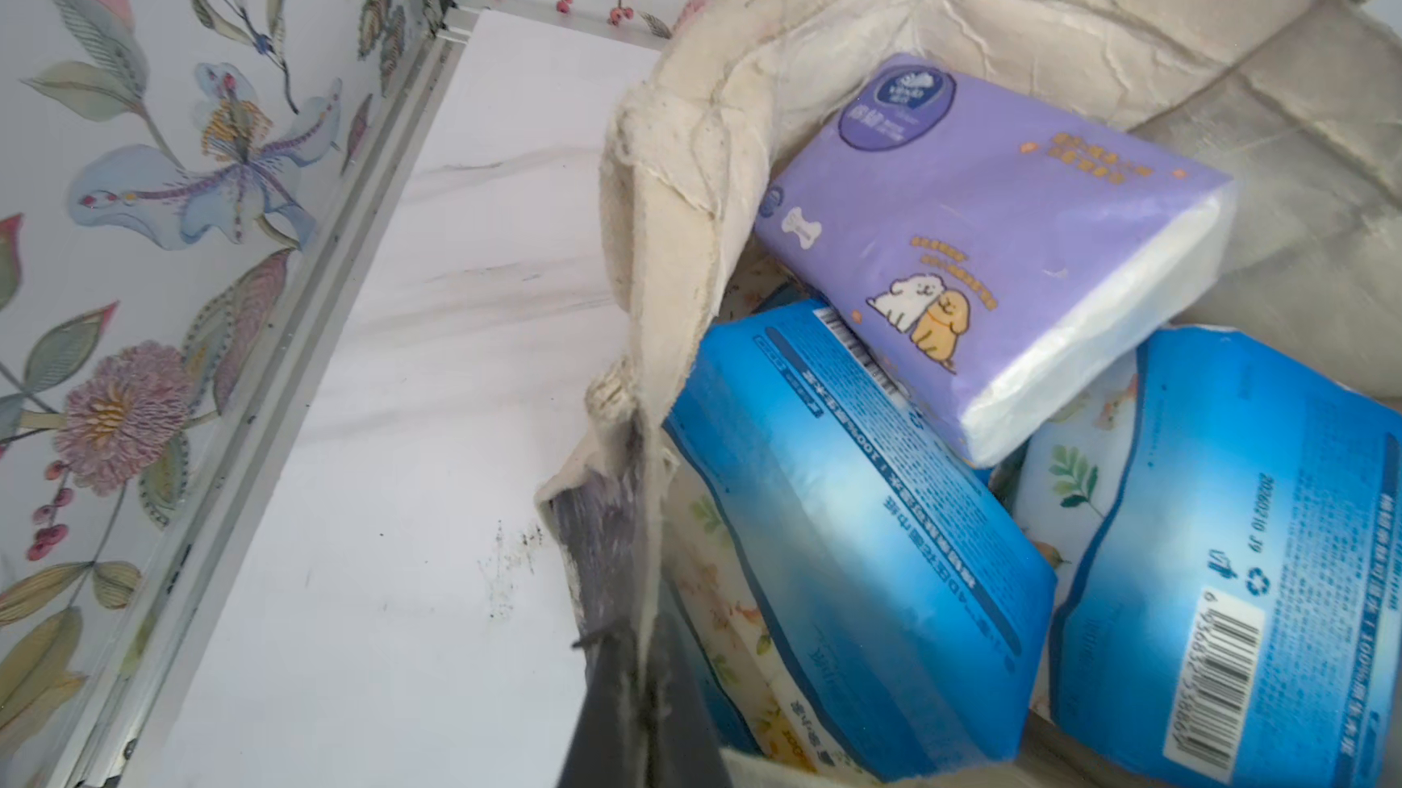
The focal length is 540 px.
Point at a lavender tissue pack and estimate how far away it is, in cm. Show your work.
Pixel: (1004, 238)
Edges: (873, 77), (1126, 351)
Apparent span = √((1126 - 873)² + (351 - 77)²) = 373 px
Actual span ≈ 11.3 cm
Distance = focal length × actual span / apparent span = 540 × 11.3 / 373 = 16.4 cm
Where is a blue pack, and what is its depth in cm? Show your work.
Pixel: (1220, 486)
Edges: (1173, 783), (1248, 338)
Apparent span = √((1248 - 1173)² + (783 - 338)²) = 451 px
Actual span ≈ 12.0 cm
Distance = focal length × actual span / apparent span = 540 × 12.0 / 451 = 14.4 cm
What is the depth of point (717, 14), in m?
0.156
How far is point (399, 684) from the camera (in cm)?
33.2
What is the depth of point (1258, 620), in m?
0.138
